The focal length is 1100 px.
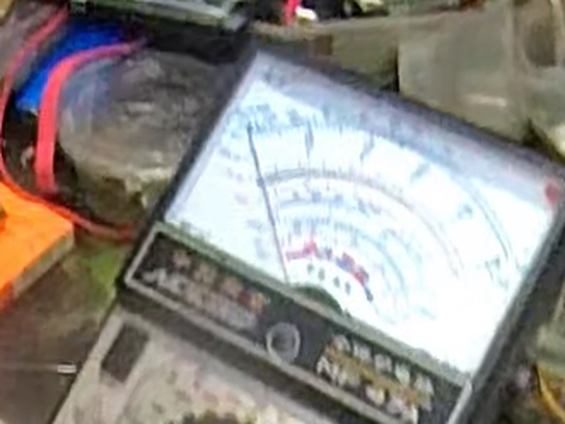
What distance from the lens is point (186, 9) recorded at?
0.446 metres

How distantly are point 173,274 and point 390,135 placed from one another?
75 mm

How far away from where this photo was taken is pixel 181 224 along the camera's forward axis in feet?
1.059

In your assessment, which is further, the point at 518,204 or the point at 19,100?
the point at 19,100

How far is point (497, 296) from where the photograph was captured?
0.969 feet

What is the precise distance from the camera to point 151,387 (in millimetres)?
314

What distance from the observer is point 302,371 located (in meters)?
0.297

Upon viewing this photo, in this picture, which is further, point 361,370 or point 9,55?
point 9,55

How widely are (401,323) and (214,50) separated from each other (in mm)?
193

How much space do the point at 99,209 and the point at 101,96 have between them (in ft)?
0.164

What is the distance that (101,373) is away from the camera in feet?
1.052

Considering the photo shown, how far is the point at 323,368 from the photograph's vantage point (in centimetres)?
29.5

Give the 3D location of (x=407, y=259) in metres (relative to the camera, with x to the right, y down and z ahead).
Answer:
(0.035, 0.013, 0.311)

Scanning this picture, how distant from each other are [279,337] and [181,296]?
0.105 ft

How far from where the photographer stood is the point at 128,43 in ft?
1.503

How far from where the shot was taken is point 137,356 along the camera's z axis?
31.9 centimetres

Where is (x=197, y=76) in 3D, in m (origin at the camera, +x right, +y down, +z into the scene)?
(-0.036, -0.057, 0.458)

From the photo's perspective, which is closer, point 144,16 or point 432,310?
point 432,310

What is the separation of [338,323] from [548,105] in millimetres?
186

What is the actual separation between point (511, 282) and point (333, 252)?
5.1 cm

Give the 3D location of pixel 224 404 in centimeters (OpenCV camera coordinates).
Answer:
(-1.6, 5.4, 31.0)
